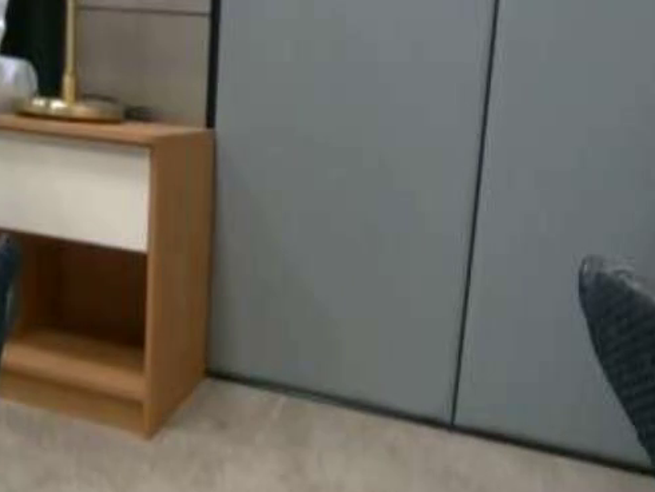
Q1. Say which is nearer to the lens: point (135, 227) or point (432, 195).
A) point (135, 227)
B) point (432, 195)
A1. A

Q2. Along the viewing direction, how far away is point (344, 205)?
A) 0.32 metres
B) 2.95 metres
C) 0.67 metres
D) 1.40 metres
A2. D

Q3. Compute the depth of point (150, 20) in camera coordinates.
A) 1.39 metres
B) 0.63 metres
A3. A

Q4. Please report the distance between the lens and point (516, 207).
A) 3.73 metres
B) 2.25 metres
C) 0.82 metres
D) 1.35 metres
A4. D

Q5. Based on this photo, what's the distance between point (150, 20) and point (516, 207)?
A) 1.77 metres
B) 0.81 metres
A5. B

